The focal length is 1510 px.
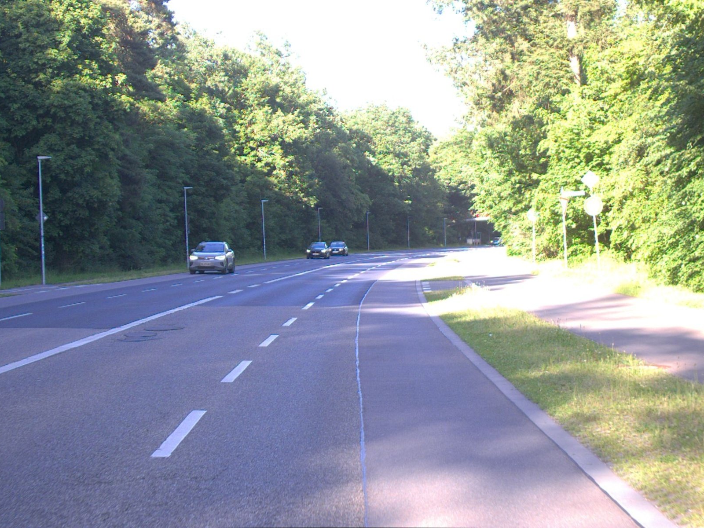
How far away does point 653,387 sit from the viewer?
15.8 metres

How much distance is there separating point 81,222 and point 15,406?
58565 mm

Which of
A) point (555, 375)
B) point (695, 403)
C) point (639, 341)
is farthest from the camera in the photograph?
point (639, 341)

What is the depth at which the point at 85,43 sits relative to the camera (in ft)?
232

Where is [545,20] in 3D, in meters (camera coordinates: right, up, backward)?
(9.23, 11.58, -72.05)

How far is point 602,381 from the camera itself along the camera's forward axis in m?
16.7

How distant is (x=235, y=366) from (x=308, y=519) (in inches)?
425

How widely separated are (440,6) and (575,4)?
6.75 meters

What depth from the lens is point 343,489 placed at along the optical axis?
9.76m

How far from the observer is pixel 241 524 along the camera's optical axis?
859cm

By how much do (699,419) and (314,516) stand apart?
5266 millimetres

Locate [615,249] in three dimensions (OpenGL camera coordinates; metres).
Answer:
(11.23, 0.61, -64.36)

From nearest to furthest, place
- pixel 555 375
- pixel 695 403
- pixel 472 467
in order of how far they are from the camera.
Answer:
pixel 472 467, pixel 695 403, pixel 555 375

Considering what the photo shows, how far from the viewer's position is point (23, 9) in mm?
69825

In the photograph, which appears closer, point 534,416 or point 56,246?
point 534,416

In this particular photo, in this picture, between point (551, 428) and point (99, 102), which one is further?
point (99, 102)

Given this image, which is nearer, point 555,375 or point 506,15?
point 555,375

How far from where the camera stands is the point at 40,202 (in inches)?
2592

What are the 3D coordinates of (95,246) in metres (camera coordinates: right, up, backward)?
(-12.70, 0.86, -74.53)

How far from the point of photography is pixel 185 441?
469 inches

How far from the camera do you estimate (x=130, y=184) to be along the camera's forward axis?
73.4m

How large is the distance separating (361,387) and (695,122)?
21798mm

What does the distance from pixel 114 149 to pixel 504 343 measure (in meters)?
51.3
